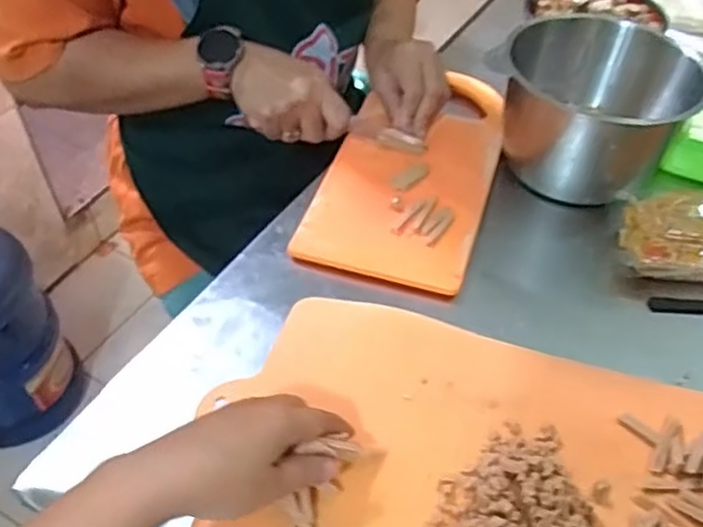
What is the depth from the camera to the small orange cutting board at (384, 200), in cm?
61.9
